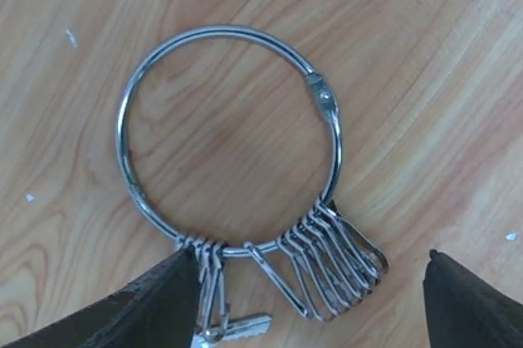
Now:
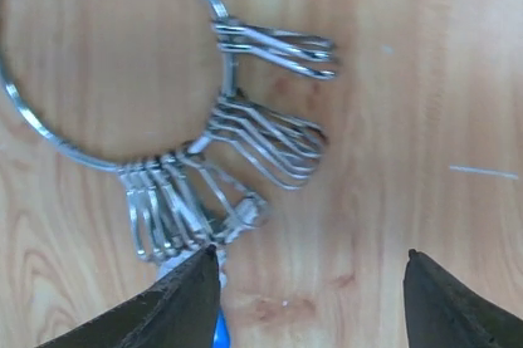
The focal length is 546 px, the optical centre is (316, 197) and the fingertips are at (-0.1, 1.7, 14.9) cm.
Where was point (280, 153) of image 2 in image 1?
[332, 278]
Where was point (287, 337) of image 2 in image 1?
out of view
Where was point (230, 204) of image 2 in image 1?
[246, 314]
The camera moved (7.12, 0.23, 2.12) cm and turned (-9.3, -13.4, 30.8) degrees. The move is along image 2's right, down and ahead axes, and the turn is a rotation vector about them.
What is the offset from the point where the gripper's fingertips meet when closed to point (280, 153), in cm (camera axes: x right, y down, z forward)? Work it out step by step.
In image 1: (332, 278)
Lens distortion: small
With the camera's turn undone = (332, 278) rotated by (9.3, 13.4, -30.8) degrees = (474, 139)
Disparity in x = 474 - 280 = 194 px
Pixels from centre = 474 - 316 = 158 px
Depth = (focal length · move right - pixels from centre · move ahead) / disparity = (546 · 7.12 - 158 · 2.12) / 194 = (3887.52 - 334.96) / 194 = 3552.56 / 194 = 18.3 cm
Right of the camera = (x - centre x) · depth / focal length = (280 - 316) · 18.3 / 546 = -1.2 cm
Down from the camera = (y - centre y) · depth / focal length = (153 - 197) · 18.3 / 546 = -1.5 cm
Offset = (right, down, depth) - fingertips = (-1.2, -1.5, 18.3) - (-0.1, 1.7, 14.9) = (-1.1, -3.2, 3.4) cm
Between the fingers? no
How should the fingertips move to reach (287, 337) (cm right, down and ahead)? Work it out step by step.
In image 1: out of view, so can't triangulate
Estimated depth ≈ 22.5 cm
Right of the camera = (x - centre x) · depth / focal length = (287 - 316) · 22.5 / 546 = -1.2 cm
Down from the camera = (y - centre y) · depth / focal length = (337 - 197) · 22.5 / 546 = 5.8 cm
Offset = (right, down, depth) - fingertips = (-1.2, 5.8, 22.5) - (-0.1, 1.7, 14.9) = (-1.1, 4.1, 7.6) cm
Between the fingers? no
